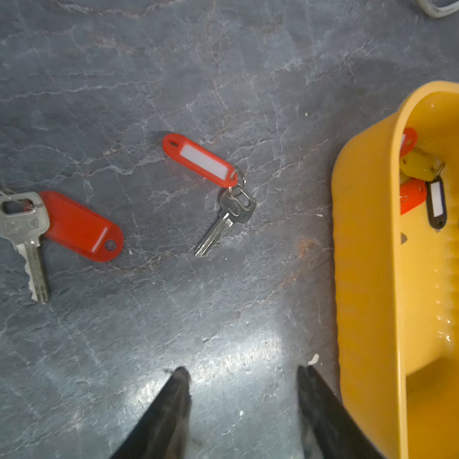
Q: An arrow in the image starts at the silver key near [22, 227] and ends at the red tag near [183, 150]. Ignoring vertical movement, which way does it point, left or right?
A: right
Q: To switch this shot from landscape to portrait, suppose you rotate it a quarter turn to the right, clockwise. Would the red tag near [183, 150] then sit above or below the silver key near [22, 227]?
A: below
